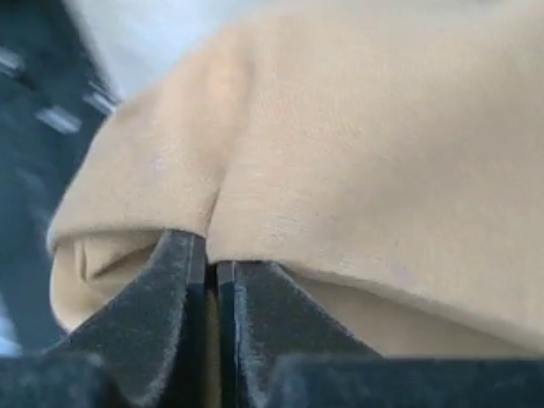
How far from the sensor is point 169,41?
1.328ft

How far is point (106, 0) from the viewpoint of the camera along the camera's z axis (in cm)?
41.4

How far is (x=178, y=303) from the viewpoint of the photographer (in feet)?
0.310

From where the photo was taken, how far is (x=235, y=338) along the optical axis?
0.086m

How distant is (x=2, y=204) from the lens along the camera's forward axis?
41.9 centimetres

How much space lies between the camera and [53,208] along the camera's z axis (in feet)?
1.355

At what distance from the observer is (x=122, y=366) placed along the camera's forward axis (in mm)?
74

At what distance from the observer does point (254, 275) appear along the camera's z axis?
4.14 inches

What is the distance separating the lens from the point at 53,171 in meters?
0.414
